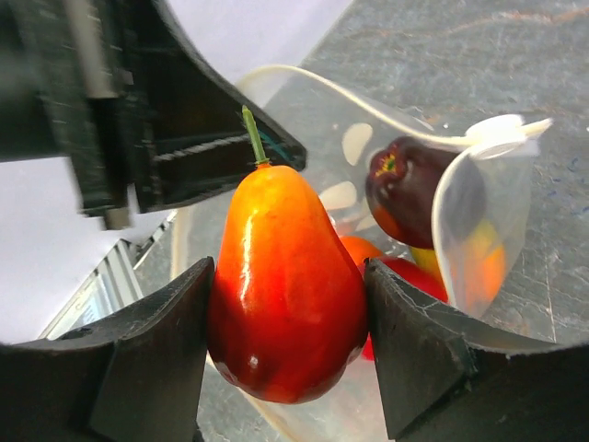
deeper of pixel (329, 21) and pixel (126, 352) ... pixel (329, 21)
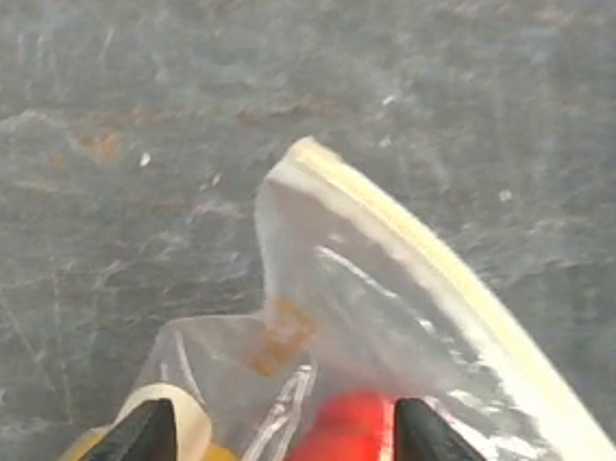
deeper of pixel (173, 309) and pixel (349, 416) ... pixel (173, 309)
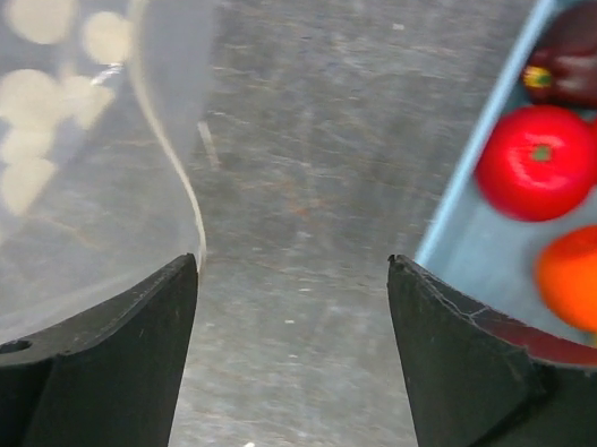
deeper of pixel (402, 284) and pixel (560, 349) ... pixel (402, 284)
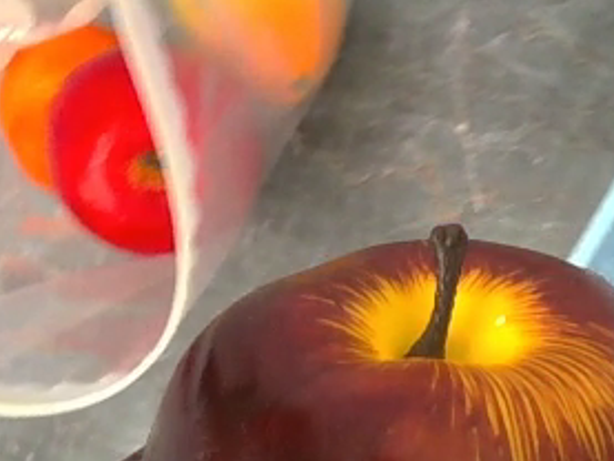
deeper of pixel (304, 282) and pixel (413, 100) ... pixel (413, 100)
